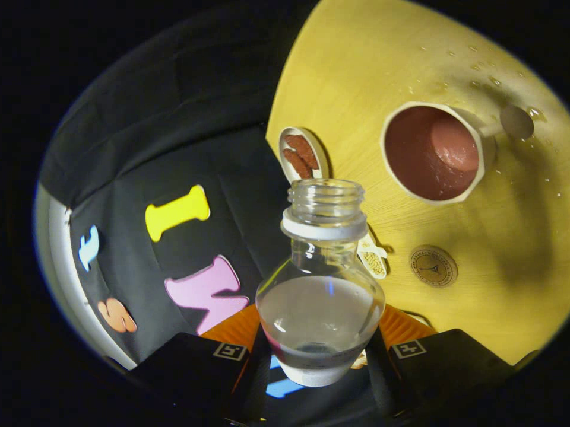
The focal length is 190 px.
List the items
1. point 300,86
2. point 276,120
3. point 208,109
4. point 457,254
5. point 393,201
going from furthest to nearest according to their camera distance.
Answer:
point 208,109
point 276,120
point 300,86
point 393,201
point 457,254

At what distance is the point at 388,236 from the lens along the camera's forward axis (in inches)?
12.47

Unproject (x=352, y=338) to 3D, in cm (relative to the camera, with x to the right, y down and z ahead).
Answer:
(2.7, 6.5, 6.6)

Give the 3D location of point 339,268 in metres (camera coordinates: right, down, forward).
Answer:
(0.023, 0.028, 0.079)

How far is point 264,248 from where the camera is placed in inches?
25.71

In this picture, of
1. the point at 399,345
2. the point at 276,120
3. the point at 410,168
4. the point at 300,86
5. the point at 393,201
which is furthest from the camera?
the point at 276,120

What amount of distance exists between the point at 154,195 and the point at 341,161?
78.0 cm

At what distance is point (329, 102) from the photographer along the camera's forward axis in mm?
292

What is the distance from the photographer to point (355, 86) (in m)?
0.223

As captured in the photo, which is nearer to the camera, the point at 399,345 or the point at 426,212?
the point at 399,345

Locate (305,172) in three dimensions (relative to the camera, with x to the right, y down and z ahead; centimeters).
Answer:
(4.6, -11.1, 44.5)

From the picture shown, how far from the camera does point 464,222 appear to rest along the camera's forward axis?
0.164 metres

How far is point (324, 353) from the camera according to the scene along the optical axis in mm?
65

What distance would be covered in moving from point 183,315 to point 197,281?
18.0 cm

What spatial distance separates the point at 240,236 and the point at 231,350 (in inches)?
24.15

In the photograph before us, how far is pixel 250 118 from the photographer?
32.71 inches

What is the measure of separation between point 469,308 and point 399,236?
20.4 cm

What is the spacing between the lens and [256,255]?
644 mm

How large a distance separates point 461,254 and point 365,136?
0.250 meters

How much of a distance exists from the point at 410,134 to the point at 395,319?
0.178 metres

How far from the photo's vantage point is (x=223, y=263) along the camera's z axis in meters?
0.631

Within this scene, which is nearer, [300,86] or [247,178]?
[300,86]

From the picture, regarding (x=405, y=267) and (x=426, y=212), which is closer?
(x=426, y=212)
